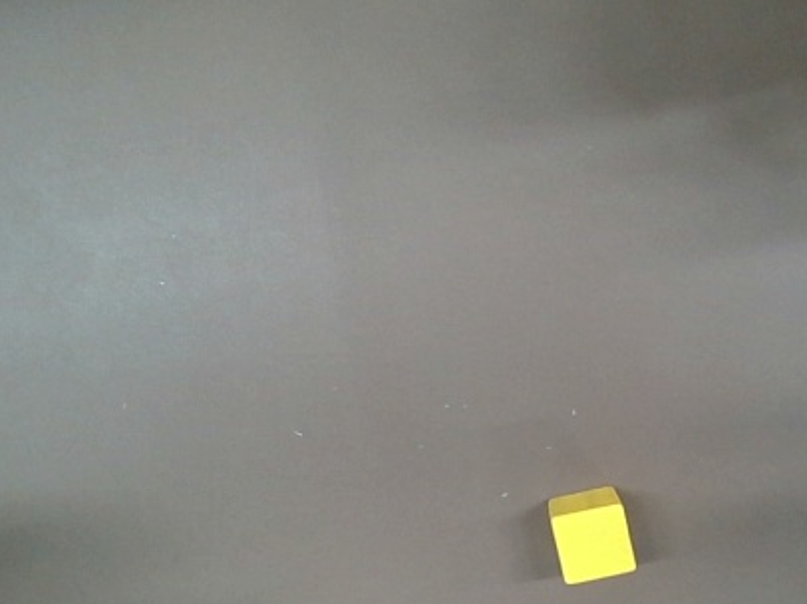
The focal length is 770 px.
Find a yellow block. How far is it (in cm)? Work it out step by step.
Location: (589, 519)
Opposite edges: (582, 493), (601, 577)
Size in the image = sqrt((601 - 582)**2 + (577 - 493)**2) = 86 px
True size ~ 5.8 cm
Distance = focal length * true size / size in the image = 770 * 5.8 / 86 = 51.9 cm
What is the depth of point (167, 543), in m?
0.58
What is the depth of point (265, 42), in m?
0.52
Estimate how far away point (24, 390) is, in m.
0.57
